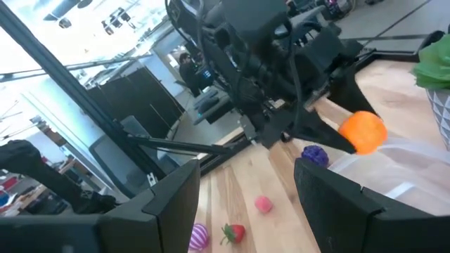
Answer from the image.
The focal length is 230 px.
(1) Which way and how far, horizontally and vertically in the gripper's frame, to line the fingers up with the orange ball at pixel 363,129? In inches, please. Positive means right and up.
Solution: [5.9, -1.5]
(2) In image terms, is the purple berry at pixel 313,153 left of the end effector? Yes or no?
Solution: No
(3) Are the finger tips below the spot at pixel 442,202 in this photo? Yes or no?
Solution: No
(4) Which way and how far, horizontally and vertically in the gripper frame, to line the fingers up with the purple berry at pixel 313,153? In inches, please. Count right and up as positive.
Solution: [5.9, -5.4]
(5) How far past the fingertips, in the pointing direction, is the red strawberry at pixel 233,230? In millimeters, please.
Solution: 225
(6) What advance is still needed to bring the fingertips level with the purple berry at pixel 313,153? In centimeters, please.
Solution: 28.3
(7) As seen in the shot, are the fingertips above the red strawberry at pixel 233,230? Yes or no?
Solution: Yes
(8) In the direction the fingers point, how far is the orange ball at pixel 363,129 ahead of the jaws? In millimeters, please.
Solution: 151
